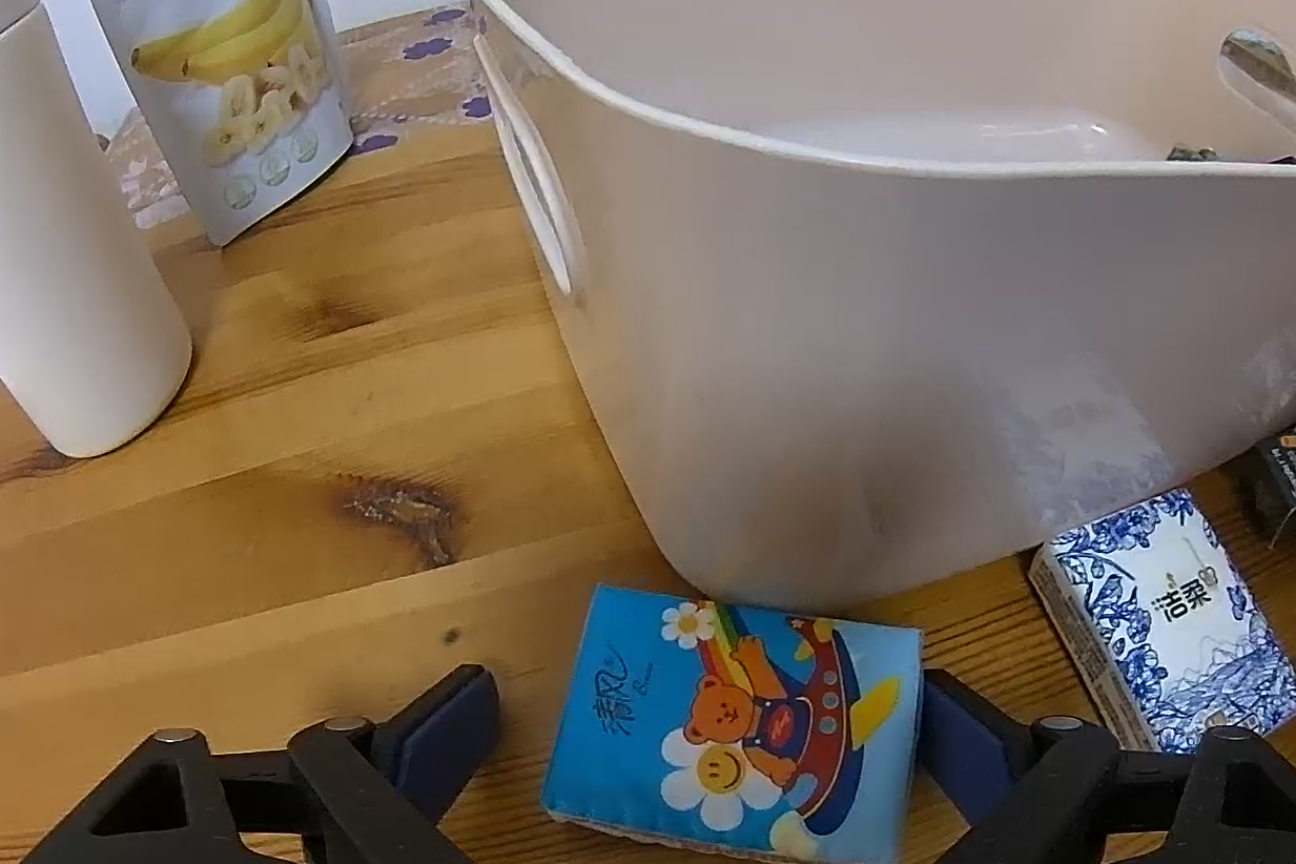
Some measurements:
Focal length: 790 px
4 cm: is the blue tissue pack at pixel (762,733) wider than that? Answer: yes
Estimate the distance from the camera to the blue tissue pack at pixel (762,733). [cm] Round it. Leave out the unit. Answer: 13
